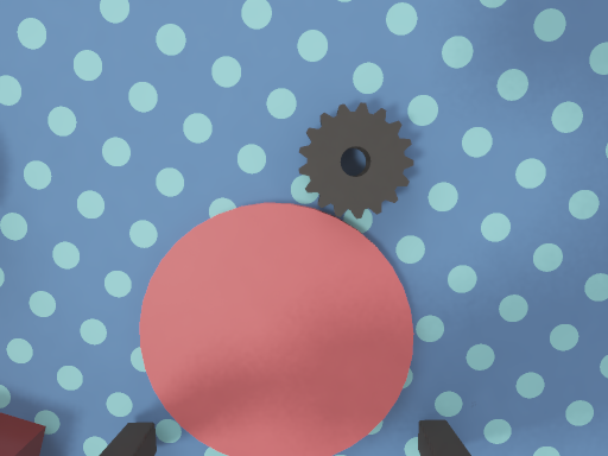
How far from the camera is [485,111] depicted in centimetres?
13.0

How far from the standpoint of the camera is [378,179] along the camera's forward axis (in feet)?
0.40

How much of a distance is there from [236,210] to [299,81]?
1.77 inches

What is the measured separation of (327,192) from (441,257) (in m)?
0.04

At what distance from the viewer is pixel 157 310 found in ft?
0.46

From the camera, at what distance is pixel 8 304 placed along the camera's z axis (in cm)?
14.5

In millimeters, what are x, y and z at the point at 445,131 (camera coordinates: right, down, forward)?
(44, -30, 131)

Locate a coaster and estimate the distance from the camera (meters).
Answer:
(276, 333), 0.139 meters

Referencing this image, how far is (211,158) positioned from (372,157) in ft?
0.17

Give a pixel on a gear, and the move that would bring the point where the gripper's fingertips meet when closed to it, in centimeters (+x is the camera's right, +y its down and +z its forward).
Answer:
[377,149], offset (2.7, -9.5, -2.6)

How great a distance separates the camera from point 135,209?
0.455ft

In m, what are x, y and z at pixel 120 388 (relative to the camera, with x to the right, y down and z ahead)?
(-0.065, 0.057, 0.148)

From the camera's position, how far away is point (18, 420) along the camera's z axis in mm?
149

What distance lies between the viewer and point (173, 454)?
151 mm

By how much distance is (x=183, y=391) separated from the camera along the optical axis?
14.3 cm
